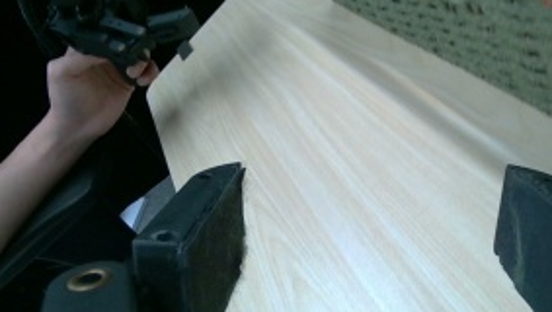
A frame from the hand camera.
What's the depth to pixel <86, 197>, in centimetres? about 49.1 centimetres
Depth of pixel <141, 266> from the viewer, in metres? about 0.071 metres
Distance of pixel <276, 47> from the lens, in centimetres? about 45.7 centimetres
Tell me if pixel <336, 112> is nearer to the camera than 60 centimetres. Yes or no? yes
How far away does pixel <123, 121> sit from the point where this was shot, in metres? about 0.575 metres
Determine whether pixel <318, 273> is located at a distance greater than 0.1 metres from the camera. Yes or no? yes
